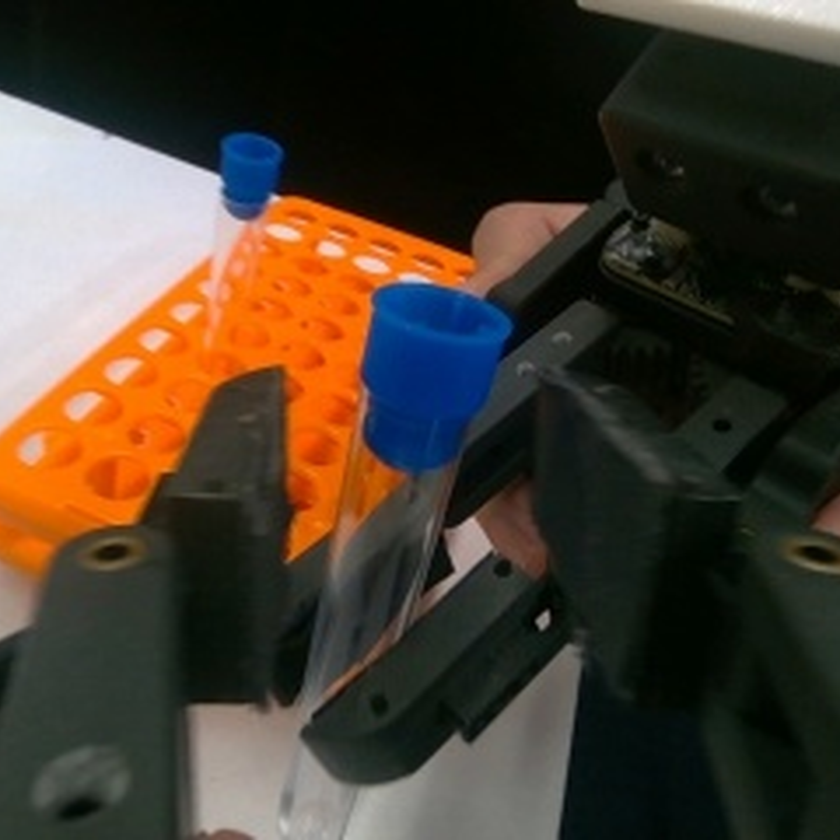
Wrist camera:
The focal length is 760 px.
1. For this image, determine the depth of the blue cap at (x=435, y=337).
about 8.3 centimeters
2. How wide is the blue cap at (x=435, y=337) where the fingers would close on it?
about 1.5 centimeters
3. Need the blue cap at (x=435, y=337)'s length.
about 2.3 centimeters
